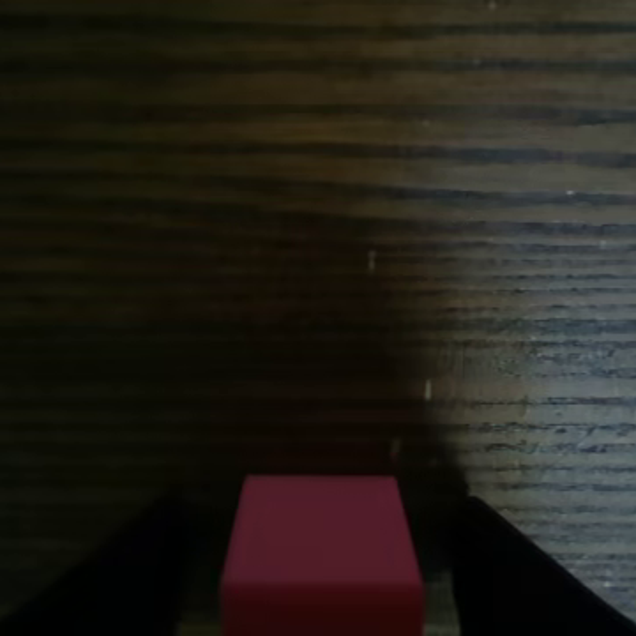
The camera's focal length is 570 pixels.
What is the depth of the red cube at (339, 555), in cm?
7.4
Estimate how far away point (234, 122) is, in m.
0.084
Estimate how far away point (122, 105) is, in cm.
8.4
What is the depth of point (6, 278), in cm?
9.0
